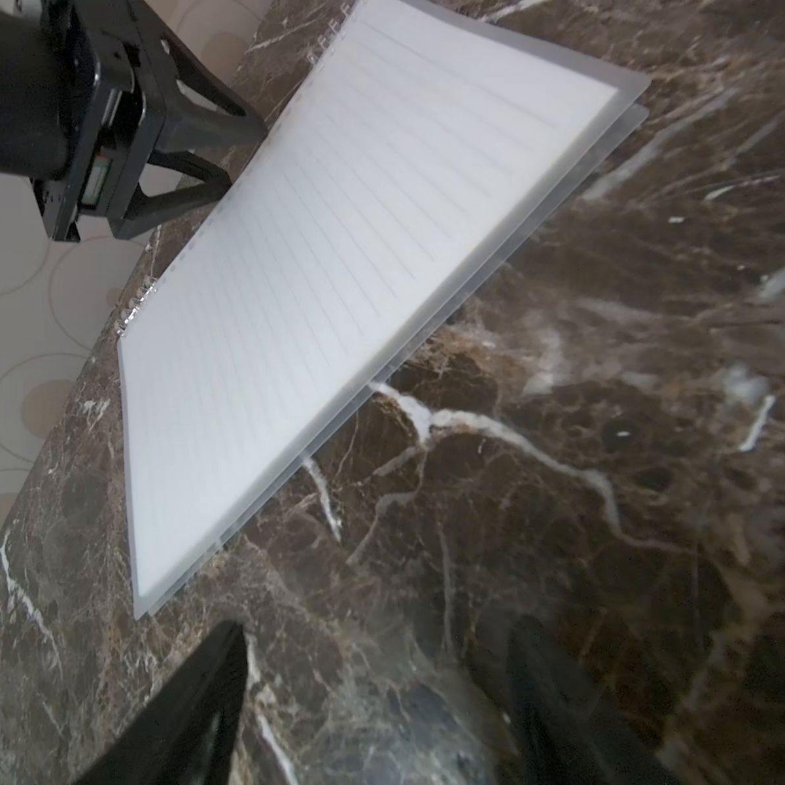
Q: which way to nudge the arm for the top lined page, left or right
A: Right
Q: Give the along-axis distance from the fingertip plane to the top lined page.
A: 14.7cm
